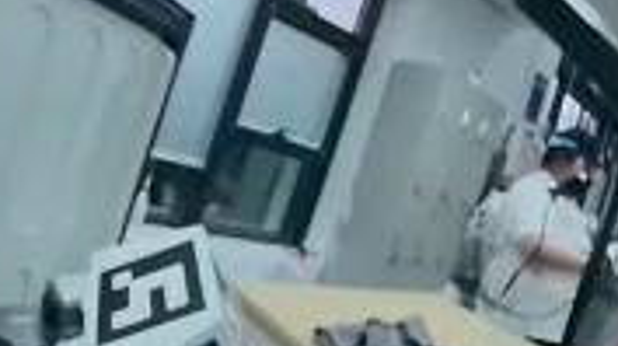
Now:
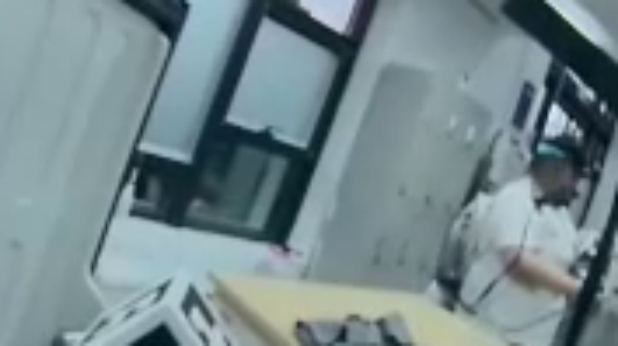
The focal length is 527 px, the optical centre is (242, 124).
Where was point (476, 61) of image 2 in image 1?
[487, 55]
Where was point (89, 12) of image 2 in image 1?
[90, 29]
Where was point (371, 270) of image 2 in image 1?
[389, 271]
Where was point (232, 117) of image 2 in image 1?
[243, 120]
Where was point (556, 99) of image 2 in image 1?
[569, 90]
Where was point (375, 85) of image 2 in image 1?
[386, 83]
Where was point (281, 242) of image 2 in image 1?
[297, 244]
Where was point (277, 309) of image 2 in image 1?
[295, 316]
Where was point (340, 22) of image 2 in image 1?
[349, 21]
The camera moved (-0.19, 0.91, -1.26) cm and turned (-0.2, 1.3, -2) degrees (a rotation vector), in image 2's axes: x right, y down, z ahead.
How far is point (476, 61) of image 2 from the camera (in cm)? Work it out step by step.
Same point in image 1: (487, 55)
Lens distortion: too large to triangulate
Depth: about 351.0 cm
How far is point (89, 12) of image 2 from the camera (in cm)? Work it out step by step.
Same point in image 1: (90, 29)
Lens distortion: small
Without the rotation = (90, 29) rotated by (0.2, -1.3, 2) degrees = (80, 21)
Disparity in x = 80 - 89 = -9 px, too small to triangulate
Depth: about 34.7 cm
